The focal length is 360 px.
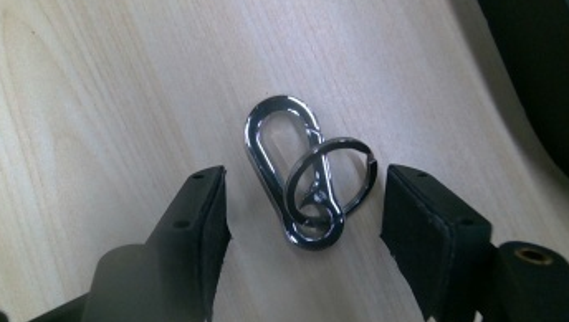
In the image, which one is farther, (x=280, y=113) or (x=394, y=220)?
(x=280, y=113)

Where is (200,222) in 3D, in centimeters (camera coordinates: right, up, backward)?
(-1.7, -1.2, -7.1)

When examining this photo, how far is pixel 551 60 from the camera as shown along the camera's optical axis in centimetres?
9.8

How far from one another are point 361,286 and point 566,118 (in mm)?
76

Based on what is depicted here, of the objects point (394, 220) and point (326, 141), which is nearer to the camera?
point (394, 220)

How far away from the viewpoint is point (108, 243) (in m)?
0.114

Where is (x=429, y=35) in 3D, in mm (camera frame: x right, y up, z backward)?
(46, 40, -117)

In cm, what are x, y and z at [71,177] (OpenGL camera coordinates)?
(-6.9, -0.5, -11.4)

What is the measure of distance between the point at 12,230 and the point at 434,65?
14.7 cm

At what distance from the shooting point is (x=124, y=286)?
0.059 m

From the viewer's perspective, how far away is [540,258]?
0.217ft

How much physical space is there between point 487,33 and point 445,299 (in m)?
0.088

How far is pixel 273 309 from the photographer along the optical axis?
115 mm

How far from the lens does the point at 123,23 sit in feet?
0.378

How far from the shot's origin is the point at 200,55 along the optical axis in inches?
4.55

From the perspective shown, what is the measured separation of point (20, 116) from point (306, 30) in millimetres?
97

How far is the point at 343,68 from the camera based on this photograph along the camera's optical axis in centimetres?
11.6

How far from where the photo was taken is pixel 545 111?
10.8 centimetres

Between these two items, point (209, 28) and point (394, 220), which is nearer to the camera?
point (394, 220)

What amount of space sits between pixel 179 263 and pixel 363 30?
0.090 m

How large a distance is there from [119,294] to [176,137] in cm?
6.5
